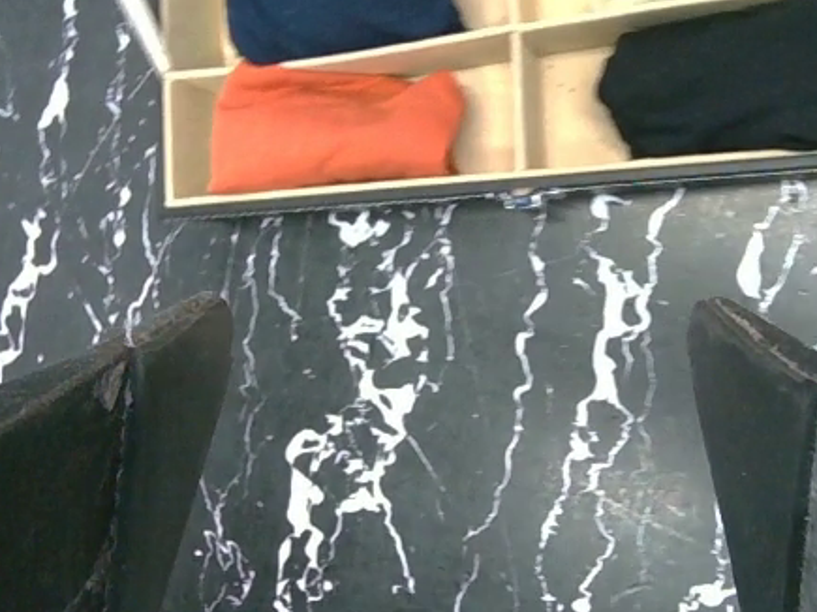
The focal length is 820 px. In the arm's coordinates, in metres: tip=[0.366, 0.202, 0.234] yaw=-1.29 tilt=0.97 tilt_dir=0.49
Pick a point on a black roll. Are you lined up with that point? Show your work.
Black roll: at (754, 68)
Spot straight below the gripper: (618, 288)
Offset right in the picture ≈ 0.058 m
Offset up in the picture ≈ 0.080 m
Picture right, in the arm's axes = (cos(yaw), sin(yaw)) = (cos(-1.29), sin(-1.29)) = (0.277, -0.961)
Picture up, in the arm's axes = (-sin(yaw), cos(yaw)) = (0.961, 0.277)
Move = offset right × picture right + offset up × picture up = 0.058 × (0.277, -0.961) + 0.080 × (0.961, 0.277) = (0.093, -0.034) m
Goal = tip + move = (0.366, 0.202) + (0.093, -0.034) = (0.459, 0.168) m
Distance to move = √(0.093² + (-0.034)²) = 0.099 m
Lined up (within 0.02 m)? 0.099 ≥ 0.02, so no
